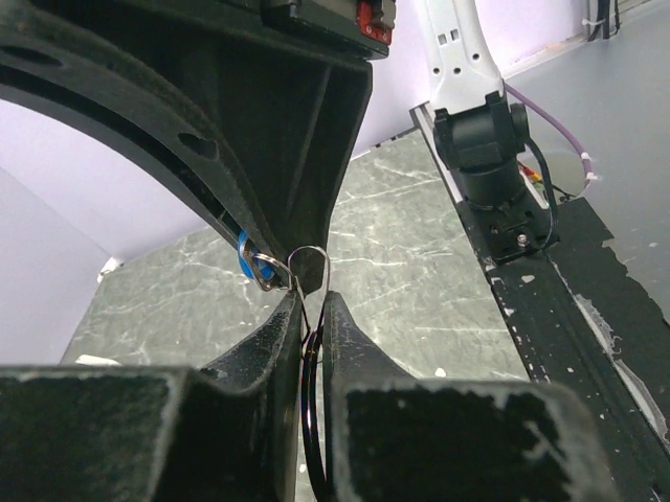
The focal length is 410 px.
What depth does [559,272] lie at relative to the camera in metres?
0.392

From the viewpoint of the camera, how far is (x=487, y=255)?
447 millimetres

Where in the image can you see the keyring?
(328, 274)

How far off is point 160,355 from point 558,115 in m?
0.649

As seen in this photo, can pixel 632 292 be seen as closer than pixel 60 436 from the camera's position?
No

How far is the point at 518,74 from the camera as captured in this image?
0.647 metres

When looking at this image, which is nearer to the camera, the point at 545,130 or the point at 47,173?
the point at 545,130

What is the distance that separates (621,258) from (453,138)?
0.190 metres

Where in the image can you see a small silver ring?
[305,258]

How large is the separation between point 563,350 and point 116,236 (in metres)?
0.857

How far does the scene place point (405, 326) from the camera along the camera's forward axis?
0.439 m

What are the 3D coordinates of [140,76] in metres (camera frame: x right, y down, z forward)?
(-0.031, -0.029, 0.066)

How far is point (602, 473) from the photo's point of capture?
0.033 meters

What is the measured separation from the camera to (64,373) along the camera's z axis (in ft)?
0.117

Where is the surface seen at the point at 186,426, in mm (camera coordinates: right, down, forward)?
(-13, 15, 36)

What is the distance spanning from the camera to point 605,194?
427 mm

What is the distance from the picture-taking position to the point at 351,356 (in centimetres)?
8.7

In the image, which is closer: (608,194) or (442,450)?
(442,450)

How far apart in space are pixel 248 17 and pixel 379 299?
41.6cm
